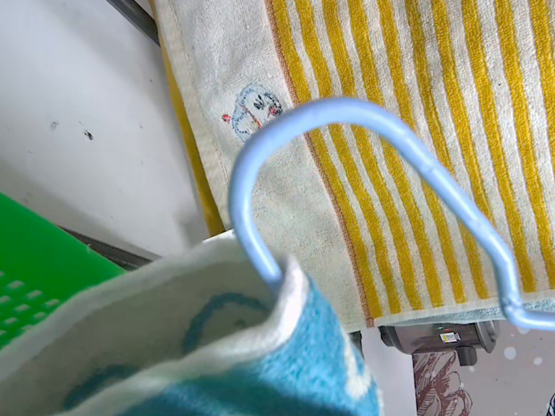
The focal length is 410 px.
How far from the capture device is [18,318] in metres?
0.176

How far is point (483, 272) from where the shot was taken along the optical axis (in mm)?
280

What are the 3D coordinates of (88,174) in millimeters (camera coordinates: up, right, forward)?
(20, -123, 292)

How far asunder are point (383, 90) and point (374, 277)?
131 mm

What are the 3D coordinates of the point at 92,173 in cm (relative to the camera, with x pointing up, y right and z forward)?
(2.1, -12.2, 29.4)

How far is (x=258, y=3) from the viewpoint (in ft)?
0.875

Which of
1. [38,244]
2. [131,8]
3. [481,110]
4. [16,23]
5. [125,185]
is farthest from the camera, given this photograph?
[131,8]

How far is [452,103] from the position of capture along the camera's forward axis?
0.234 m

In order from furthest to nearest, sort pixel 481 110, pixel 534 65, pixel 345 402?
pixel 481 110 > pixel 534 65 > pixel 345 402

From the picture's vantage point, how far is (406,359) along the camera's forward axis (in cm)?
81.8

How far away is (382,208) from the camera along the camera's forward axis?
29.7 centimetres

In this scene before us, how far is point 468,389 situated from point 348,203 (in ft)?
2.347

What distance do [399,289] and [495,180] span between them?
0.100 metres

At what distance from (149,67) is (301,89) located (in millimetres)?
154

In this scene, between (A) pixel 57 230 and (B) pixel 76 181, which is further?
(B) pixel 76 181

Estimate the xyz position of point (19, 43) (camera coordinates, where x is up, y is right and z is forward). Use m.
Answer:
(0.093, -0.154, 0.272)

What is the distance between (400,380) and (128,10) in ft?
2.326

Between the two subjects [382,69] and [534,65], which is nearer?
[534,65]

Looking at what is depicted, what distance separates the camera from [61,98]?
288mm

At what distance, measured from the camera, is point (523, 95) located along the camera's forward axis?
0.218 metres

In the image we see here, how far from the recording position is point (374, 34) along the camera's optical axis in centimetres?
24.3

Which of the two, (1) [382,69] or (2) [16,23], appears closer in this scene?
(1) [382,69]

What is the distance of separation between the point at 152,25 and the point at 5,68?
5.21 inches
